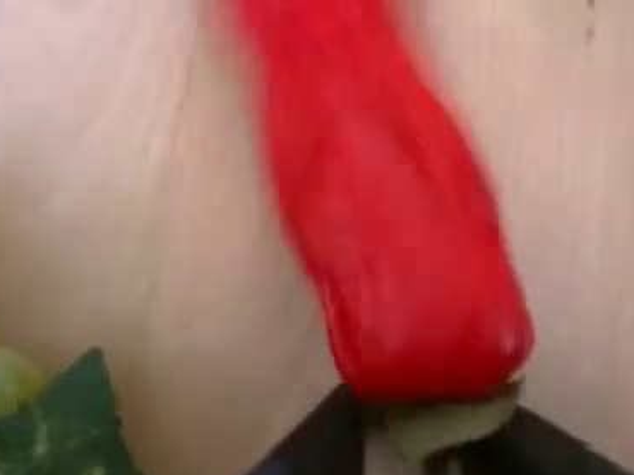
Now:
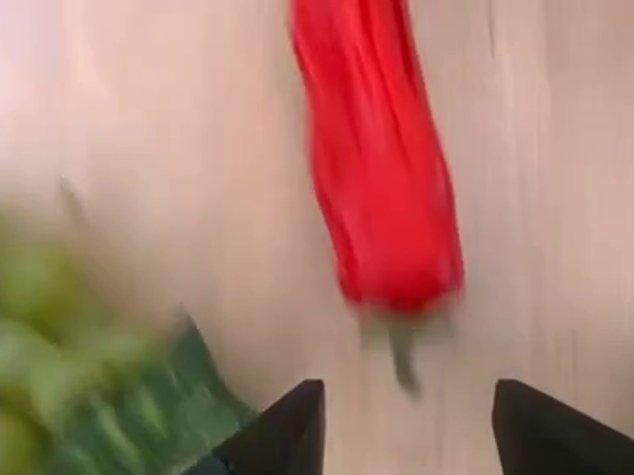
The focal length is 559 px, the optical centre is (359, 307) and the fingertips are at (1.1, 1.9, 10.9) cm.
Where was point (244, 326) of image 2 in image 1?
[182, 378]
